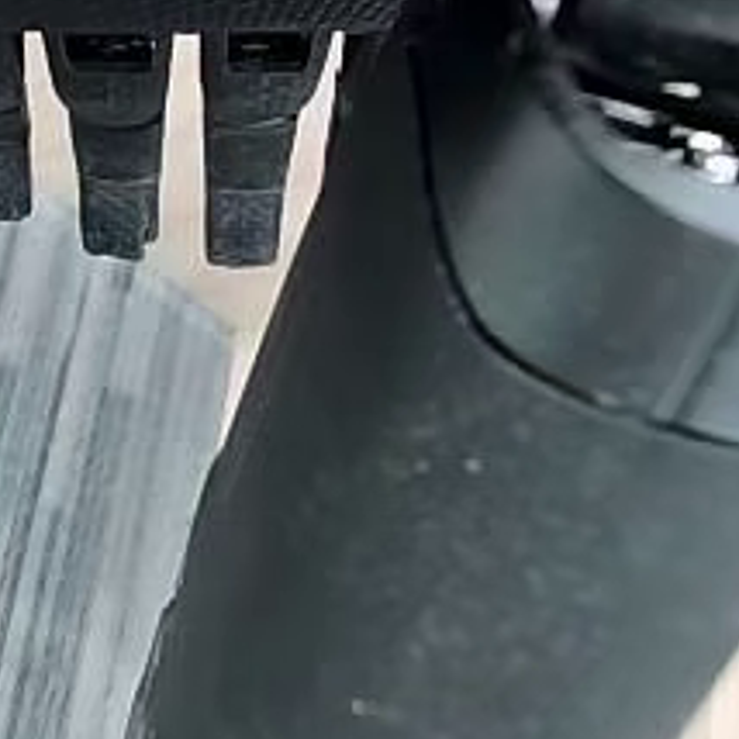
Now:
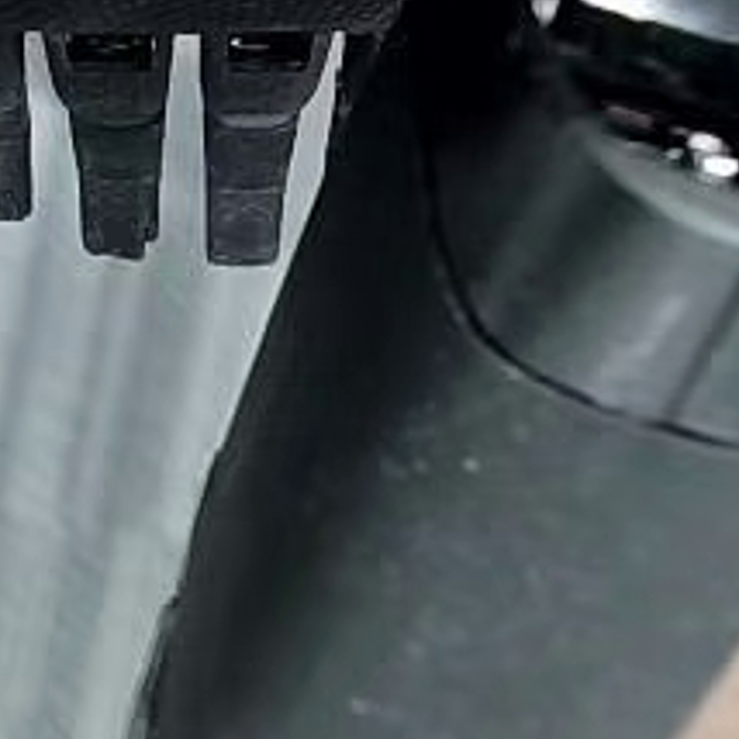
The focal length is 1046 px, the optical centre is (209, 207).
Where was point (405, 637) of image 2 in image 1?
on the gripper
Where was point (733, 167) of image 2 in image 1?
on the gripper
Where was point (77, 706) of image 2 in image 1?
out of view
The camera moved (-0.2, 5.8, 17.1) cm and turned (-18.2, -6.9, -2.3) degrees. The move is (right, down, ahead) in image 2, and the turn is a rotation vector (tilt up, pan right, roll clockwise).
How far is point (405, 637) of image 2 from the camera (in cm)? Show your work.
In image 1: it moves with the camera, so can't triangulate
Depth by eye ≈ 6.6 cm
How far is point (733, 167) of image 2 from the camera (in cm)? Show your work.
In image 1: it moves with the camera, so can't triangulate
Depth by eye ≈ 5.7 cm
